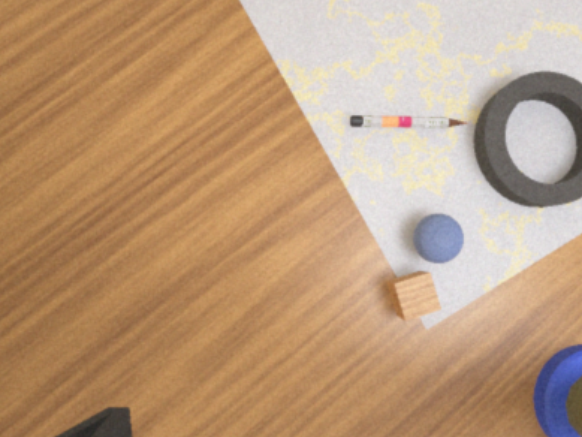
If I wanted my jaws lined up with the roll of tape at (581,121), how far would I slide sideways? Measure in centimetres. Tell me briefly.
I'd say 18.6 cm right.

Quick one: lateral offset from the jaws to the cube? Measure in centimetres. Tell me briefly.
About 3.9 cm right.

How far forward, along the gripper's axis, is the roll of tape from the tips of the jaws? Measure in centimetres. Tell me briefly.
That'd be 34.4 cm.

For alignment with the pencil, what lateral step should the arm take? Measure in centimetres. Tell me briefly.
Close to 3.4 cm right.

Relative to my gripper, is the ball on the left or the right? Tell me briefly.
Right, no doubt.

